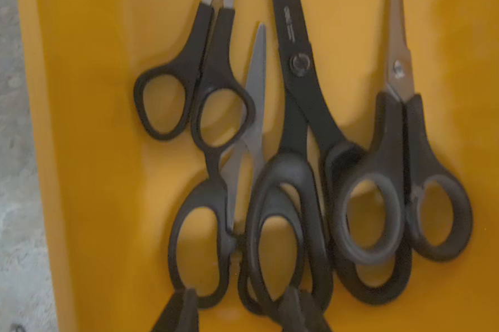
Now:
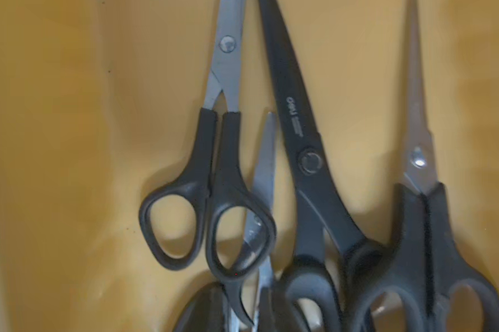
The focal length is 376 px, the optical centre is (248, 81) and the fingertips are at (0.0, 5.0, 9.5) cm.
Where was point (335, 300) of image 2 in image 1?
[315, 188]
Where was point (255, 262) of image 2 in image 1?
[237, 138]
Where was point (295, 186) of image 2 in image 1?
[285, 92]
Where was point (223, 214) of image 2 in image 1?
[211, 95]
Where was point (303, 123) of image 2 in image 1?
[296, 31]
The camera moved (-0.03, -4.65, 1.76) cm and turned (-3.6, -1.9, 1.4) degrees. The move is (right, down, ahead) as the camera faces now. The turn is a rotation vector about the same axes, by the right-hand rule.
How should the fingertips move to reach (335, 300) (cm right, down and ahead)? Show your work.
Same point in image 1: (315, 188)
Lens distortion: small
Corrected for the turn = (315, 188) rotated by (3.6, 1.9, -1.4) degrees = (329, 162)
Shift in y = 162 - 300 = -138 px
Pixels from centre = 162 - 81 = 81 px
Depth = (focal length * move down - pixels from centre * move ahead) / shift = (376 * (-4.65) - 81 * 1.76) / (-138) = (-1748.4 - 142.56) / (-138) = -1890.96 / (-138) = 13.7 cm
Right of the camera ≈ 3.2 cm
Down from the camera ≈ 7.5 cm
Offset = (right, down, depth) - fingertips = (3.2, 7.5, 13.7) - (0.0, 5.0, 9.5) = (3.2, 2.5, 4.2) cm
Would closing now pinch that exact spot? no
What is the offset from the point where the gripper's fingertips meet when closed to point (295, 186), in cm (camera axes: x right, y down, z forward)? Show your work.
Same point in image 1: (285, 92)
Lens distortion: small
Corrected for the turn = (285, 92) rotated by (3.6, 1.9, -1.4) degrees = (298, 67)
Shift in y = 67 - 186 = -119 px
Pixels from centre = 67 - 81 = -14 px
Depth = (focal length * move down - pixels from centre * move ahead) / shift = (376 * (-4.65) - (-14) * 1.76) / (-119) = (-1748.4 - (-24.64)) / (-119) = -1723.76 / (-119) = 14.5 cm
Right of the camera ≈ 1.8 cm
Down from the camera ≈ 3.8 cm
Offset = (right, down, depth) - fingertips = (1.8, 3.8, 14.5) - (0.0, 5.0, 9.5) = (1.8, -1.2, 5.0) cm
Would closing now pinch that exact spot? no
